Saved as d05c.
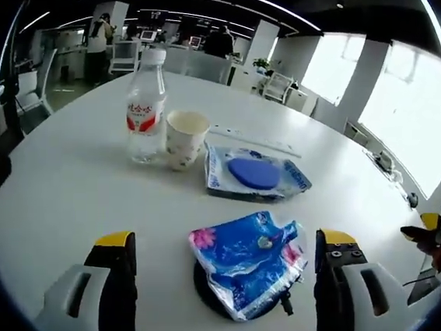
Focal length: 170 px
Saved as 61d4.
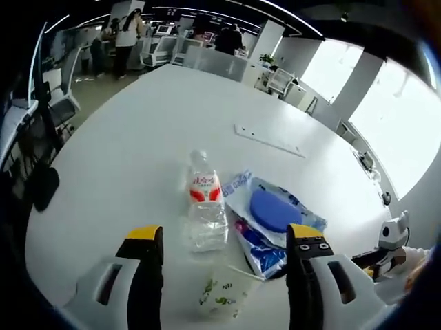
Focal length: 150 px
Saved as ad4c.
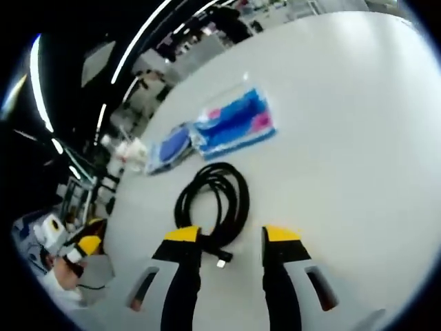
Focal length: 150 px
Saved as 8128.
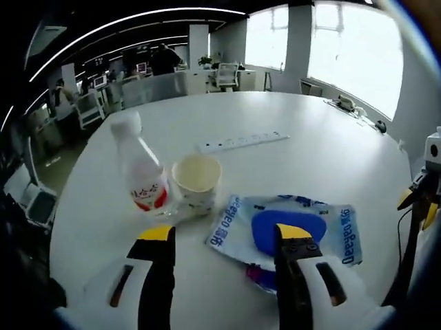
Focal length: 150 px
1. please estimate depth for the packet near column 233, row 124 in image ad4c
21.5 centimetres.
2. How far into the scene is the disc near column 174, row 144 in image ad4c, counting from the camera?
32.4 centimetres.
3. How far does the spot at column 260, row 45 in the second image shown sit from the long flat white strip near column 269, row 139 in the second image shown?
547.5 centimetres.
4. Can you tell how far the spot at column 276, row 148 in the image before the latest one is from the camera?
16.3 centimetres.
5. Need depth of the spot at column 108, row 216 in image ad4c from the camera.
53.4 centimetres.
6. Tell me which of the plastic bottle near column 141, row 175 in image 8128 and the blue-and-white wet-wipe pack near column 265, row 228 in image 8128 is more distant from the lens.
The blue-and-white wet-wipe pack.
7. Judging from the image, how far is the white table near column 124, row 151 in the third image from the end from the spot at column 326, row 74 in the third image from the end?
411.7 centimetres.
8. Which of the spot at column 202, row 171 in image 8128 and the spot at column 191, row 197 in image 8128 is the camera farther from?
The spot at column 202, row 171 in image 8128.
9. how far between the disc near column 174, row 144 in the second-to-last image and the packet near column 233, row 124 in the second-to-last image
17.3 centimetres.
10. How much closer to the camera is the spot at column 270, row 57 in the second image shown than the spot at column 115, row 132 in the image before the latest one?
83.1 centimetres.
